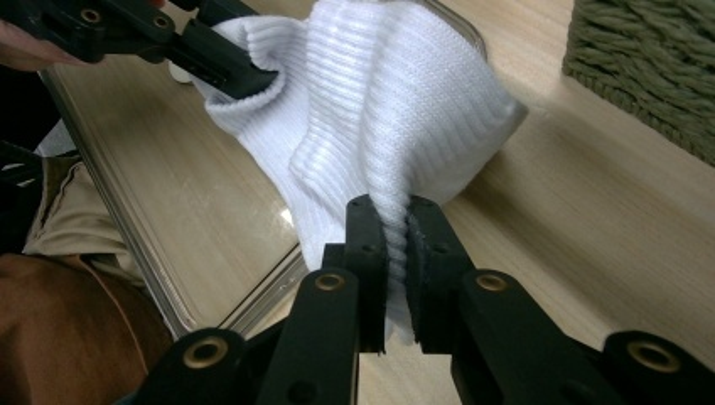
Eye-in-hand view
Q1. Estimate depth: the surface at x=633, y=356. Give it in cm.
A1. 5.3 centimetres.

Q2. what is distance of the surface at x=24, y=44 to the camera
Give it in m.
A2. 0.141 metres.

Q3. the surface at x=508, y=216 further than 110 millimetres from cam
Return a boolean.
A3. True

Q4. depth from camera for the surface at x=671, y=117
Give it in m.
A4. 0.113 metres.

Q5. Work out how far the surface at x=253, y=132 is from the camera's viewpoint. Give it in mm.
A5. 166 millimetres.

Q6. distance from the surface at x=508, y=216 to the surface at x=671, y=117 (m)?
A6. 0.058 metres.

